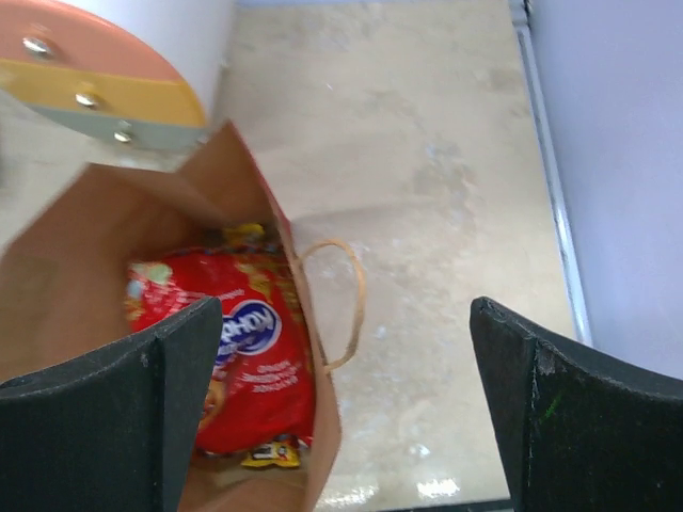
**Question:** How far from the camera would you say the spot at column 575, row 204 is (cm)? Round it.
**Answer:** Approx. 59 centimeters

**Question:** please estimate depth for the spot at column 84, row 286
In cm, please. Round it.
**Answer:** Approx. 35 centimeters

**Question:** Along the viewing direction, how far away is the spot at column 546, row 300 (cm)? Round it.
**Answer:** Approx. 54 centimeters

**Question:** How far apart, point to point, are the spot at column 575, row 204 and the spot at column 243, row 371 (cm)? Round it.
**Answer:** Approx. 50 centimeters

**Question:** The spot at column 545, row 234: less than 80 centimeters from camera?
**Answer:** Yes

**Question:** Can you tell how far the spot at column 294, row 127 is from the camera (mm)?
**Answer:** Approx. 584 millimeters

